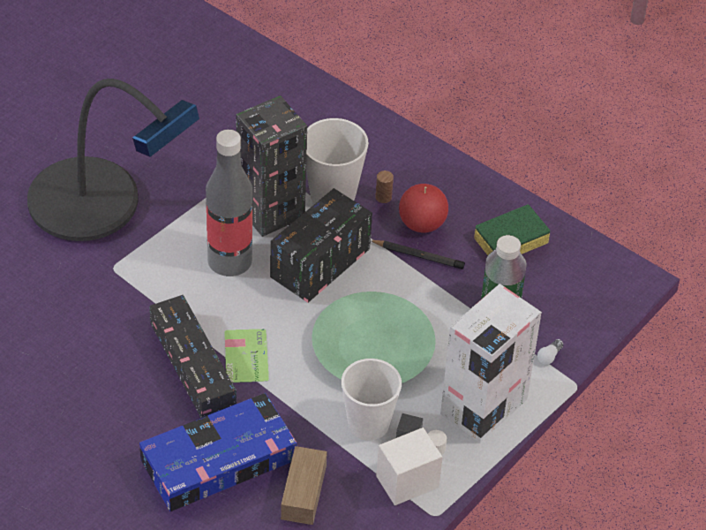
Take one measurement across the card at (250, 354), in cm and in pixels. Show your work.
Actual size: about 5.2 cm
Endpoints: (226, 356), (267, 354)
Apparent size = sqrt((267 - 226)^2 + (356 - 354)^2) = 41 px
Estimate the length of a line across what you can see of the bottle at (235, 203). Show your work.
Actual size: about 5.8 cm
Endpoints: (206, 203), (251, 203)
Apparent size = 251 - 206 = 45 px
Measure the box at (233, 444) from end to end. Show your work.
Actual size: about 17.7 cm
Endpoints: (151, 478), (284, 424)
Apparent size = sqrt((284 - 151)^2 + (478 - 424)^2) = 144 px
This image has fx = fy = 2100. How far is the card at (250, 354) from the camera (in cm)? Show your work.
Depth = focal length * actual size / apparent size = 2100 * 5.2 / 41 = 266.3 cm
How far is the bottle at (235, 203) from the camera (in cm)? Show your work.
Depth = focal length * actual size / apparent size = 2100 * 5.8 / 45 = 270.7 cm
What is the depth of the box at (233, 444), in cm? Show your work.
Depth = focal length * actual size / apparent size = 2100 * 17.7 / 144 = 258.1 cm
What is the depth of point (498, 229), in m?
2.83
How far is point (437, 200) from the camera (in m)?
2.81
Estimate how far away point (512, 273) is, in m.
2.69
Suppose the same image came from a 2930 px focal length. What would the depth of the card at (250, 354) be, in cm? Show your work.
Depth = focal length * actual size / apparent size = 2930 * 5.2 / 41 = 371.6 cm
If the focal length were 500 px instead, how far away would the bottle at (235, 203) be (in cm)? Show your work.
Depth = focal length * actual size / apparent size = 500 * 5.8 / 45 = 64.4 cm
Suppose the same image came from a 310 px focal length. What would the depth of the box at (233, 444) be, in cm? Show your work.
Depth = focal length * actual size / apparent size = 310 * 17.7 / 144 = 38.1 cm
